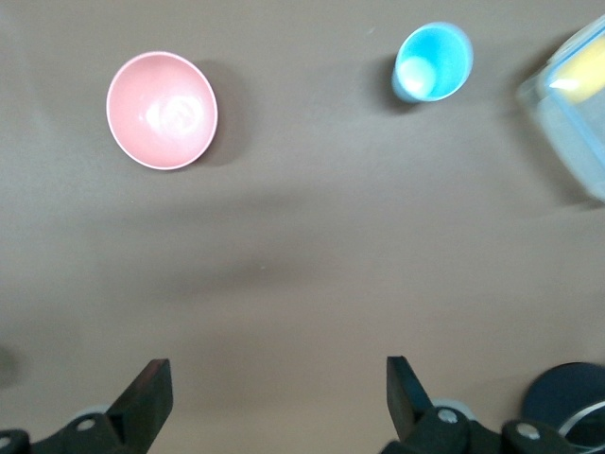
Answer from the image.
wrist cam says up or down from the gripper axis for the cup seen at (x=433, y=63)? Up.
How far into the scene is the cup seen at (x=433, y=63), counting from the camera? 45.0cm.
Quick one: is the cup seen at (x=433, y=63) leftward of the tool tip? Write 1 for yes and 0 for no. 0
